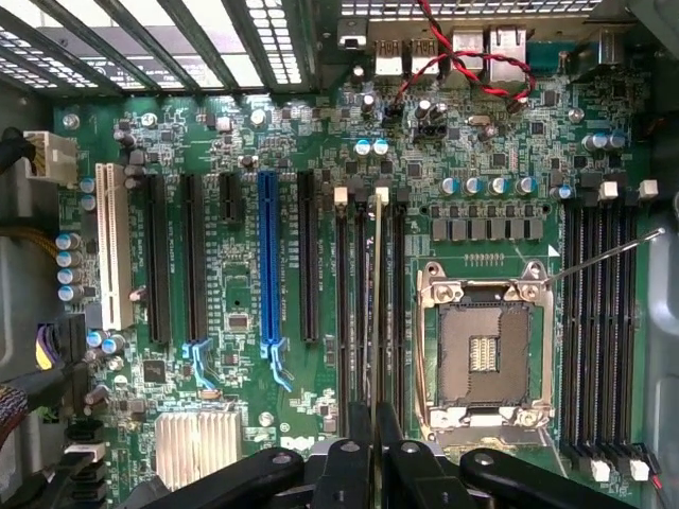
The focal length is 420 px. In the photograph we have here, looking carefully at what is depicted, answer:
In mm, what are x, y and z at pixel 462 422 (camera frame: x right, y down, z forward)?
(68, 90, 230)

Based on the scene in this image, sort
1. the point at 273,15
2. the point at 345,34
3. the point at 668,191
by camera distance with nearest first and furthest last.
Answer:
the point at 273,15
the point at 345,34
the point at 668,191

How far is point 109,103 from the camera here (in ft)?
0.731

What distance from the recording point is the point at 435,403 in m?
0.232

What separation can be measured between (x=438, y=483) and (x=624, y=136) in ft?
0.719

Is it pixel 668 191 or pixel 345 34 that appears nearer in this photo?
pixel 345 34

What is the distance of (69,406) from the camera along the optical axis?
0.215 m

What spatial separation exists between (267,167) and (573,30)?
164mm

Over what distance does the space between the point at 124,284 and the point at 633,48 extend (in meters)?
0.297

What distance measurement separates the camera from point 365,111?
223 mm

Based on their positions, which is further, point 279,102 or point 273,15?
point 279,102

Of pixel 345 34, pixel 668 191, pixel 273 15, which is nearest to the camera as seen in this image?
pixel 273 15

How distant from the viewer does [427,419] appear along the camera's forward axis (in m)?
0.232

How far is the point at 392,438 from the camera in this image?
0.360ft

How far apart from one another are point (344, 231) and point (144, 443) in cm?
16.5

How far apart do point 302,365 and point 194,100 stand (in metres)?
0.156

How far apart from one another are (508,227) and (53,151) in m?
0.235

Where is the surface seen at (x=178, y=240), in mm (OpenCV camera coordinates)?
(-87, -11, 228)

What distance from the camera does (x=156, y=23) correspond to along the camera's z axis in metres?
0.152

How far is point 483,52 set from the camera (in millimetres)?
195

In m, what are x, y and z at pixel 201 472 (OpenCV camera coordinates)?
(-0.076, 0.117, 0.227)

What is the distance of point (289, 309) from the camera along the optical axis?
0.756ft

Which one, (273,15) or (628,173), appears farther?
(628,173)
